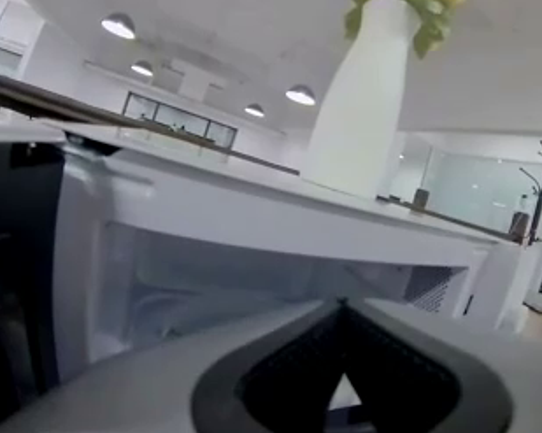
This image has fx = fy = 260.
**Tell me if the surface at <535, 79> is farther away than the surface at <451, 106>. Reply YES or NO.**
NO.

**Is the surface at <402, 272> or is the surface at <456, 35> the farther one from the camera?**
That's the surface at <456, 35>.

**Where along the depth axis is the surface at <313, 253>, counting from the camera?**
0.5 ft or so.

**Estimate depth: the surface at <409, 95>.**
The camera is 10.4 ft from the surface at <409, 95>.

